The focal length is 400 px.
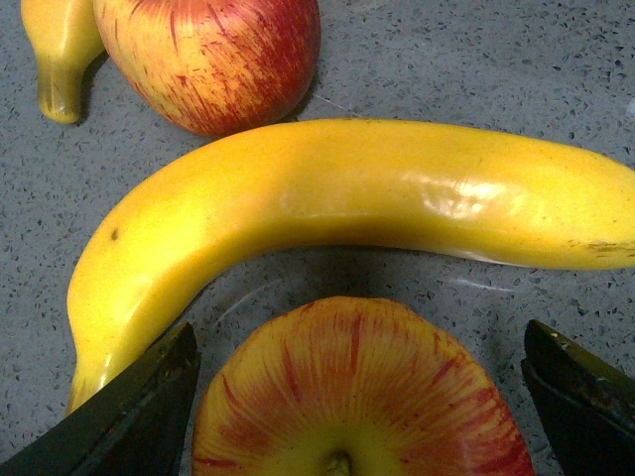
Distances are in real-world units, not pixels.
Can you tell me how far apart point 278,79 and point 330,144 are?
0.03 metres

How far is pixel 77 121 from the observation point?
0.18 m

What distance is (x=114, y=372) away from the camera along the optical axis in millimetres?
123

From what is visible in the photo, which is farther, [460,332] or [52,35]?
[52,35]

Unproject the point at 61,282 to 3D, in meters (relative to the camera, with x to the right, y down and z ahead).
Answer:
(-0.104, 0.015, 0.159)

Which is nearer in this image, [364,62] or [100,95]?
[364,62]

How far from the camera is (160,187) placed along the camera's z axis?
0.396ft

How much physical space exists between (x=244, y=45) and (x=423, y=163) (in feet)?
0.20

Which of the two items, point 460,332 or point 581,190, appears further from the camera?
point 460,332

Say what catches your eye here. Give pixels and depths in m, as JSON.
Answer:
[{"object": "apple", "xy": [357, 398], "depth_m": 0.070}, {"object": "long yellow banana", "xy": [347, 198], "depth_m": 0.111}]

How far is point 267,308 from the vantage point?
0.467ft

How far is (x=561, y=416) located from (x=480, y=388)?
2.7cm

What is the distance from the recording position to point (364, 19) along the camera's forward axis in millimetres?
173

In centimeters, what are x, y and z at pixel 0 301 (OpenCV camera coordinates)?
(-12.9, 2.4, 16.0)

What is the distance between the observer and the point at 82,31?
0.18 meters

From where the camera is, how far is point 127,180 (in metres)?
0.17

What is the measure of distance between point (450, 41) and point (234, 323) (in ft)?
0.47

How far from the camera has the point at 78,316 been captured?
0.12 m
